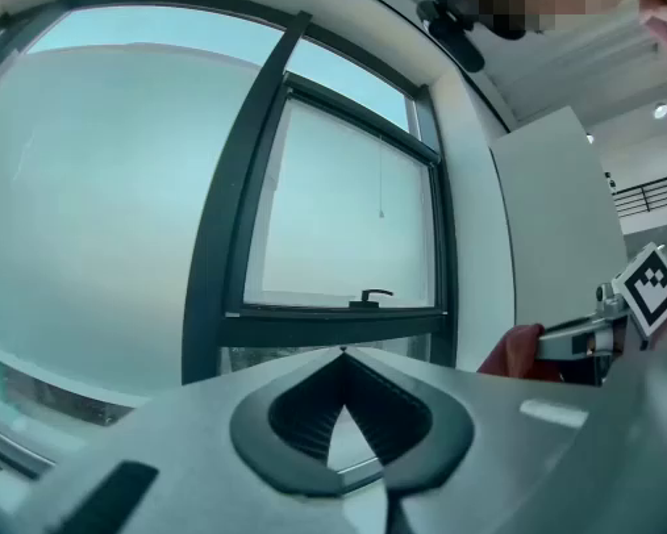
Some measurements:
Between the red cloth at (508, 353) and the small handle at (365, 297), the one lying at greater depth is the small handle.
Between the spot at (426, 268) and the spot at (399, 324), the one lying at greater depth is the spot at (426, 268).
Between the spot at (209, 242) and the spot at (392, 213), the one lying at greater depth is the spot at (392, 213).
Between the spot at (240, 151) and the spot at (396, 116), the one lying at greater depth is the spot at (396, 116).
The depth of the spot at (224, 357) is 47.6 centimeters.
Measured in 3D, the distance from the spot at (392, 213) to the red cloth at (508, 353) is 73.2 centimeters.
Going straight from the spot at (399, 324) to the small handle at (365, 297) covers 16.2 centimeters.
